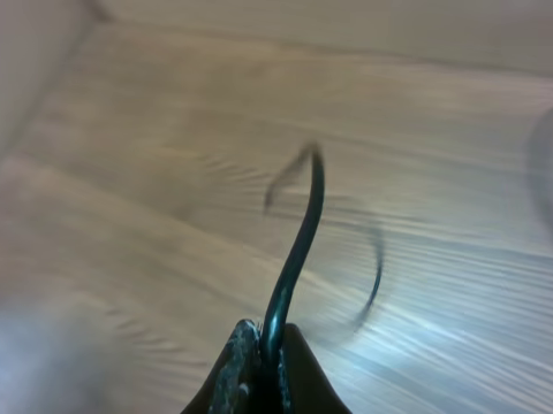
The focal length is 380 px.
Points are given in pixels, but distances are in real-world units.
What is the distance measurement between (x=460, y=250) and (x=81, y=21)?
947 millimetres

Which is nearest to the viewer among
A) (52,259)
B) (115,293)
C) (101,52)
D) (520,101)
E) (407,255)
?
(407,255)

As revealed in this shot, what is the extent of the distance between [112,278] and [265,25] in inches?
20.26

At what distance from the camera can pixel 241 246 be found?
21.81 inches

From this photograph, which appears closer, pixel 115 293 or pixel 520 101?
pixel 520 101

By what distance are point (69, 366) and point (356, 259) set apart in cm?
46.0

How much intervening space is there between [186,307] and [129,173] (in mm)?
285

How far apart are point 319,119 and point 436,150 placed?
0.183m

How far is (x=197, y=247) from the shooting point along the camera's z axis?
576 mm

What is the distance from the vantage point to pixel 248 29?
702 millimetres

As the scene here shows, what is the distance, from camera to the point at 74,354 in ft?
1.867

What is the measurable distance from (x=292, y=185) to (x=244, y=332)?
48.8 centimetres

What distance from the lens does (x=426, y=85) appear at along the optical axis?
0.564 metres

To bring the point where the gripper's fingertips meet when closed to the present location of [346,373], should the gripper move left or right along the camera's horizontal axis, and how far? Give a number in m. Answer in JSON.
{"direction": "right", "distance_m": 0.084}

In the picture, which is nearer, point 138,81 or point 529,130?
point 529,130

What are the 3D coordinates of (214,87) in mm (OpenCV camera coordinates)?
(-115, -223, 697)

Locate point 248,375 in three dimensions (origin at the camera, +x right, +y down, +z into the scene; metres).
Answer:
(-0.005, 0.030, 0.066)

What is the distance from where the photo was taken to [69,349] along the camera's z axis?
1.889 ft

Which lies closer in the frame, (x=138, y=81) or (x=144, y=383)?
(x=144, y=383)

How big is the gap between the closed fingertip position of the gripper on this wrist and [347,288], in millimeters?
407

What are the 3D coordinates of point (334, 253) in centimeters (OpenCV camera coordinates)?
(7.9, 6.3, 50.7)

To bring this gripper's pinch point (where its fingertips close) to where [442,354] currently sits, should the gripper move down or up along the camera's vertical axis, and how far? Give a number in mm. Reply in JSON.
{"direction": "down", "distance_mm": 135}

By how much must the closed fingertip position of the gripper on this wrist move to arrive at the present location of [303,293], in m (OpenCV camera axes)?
(0.036, 0.081, 0.403)

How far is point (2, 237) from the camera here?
0.717 meters

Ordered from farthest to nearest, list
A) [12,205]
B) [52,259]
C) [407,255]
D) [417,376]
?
[12,205]
[52,259]
[407,255]
[417,376]

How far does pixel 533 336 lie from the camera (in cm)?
40.5

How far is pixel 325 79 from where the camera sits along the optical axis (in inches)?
24.64
